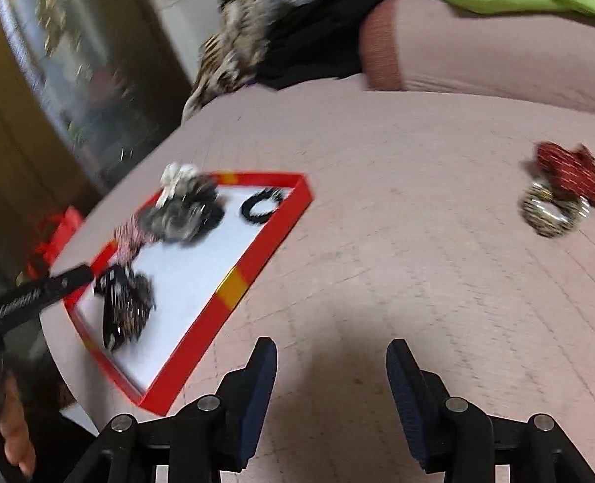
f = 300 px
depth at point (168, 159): 64.7 centimetres
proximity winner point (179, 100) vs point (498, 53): Point (498, 53)
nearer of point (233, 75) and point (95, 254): Point (95, 254)
